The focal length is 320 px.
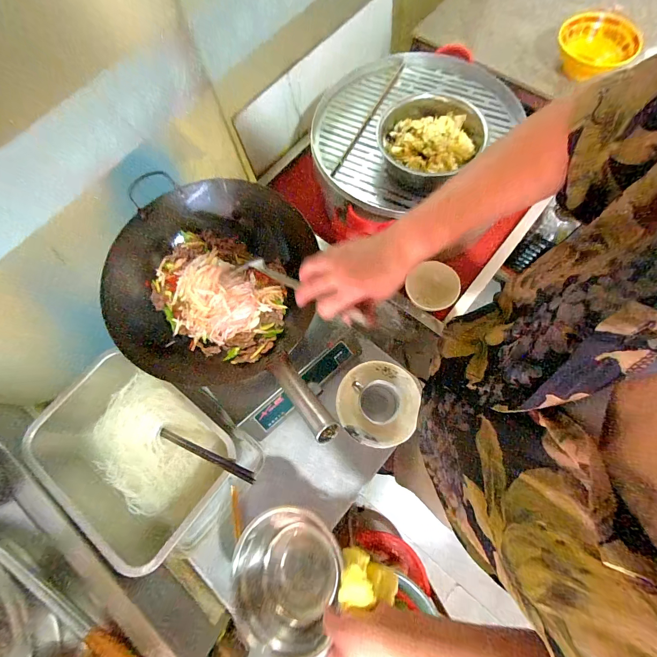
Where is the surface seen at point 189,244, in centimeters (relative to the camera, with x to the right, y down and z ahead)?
(-27.6, -16.8, 63.6)

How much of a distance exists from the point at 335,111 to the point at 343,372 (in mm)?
583

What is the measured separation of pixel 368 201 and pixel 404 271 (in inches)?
12.09

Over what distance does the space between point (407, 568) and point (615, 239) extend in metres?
1.17

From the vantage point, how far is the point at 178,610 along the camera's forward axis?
1.820 ft

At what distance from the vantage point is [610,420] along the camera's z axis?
17.9cm

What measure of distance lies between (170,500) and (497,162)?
0.79m

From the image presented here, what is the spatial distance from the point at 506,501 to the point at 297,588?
481 mm

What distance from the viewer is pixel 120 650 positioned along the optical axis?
0.47 m

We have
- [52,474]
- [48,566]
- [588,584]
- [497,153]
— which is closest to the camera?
[588,584]

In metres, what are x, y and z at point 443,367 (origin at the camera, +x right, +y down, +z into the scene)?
(0.138, 0.047, 0.385)

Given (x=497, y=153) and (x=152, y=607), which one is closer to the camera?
(x=497, y=153)

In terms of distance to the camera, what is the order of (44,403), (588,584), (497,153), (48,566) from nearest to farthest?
1. (588,584)
2. (497,153)
3. (48,566)
4. (44,403)

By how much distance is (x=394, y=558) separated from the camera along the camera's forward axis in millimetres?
1070

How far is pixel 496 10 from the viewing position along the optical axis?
0.94 m

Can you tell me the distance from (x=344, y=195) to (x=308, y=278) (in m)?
0.30

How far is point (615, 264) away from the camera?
0.698ft

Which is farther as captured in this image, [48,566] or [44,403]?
[44,403]

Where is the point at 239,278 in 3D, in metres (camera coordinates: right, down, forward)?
(-0.173, -0.096, 0.621)

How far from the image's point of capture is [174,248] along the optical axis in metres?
0.63

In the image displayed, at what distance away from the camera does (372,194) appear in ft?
2.12

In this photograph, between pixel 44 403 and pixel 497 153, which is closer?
pixel 497 153

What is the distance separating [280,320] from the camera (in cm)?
60.1
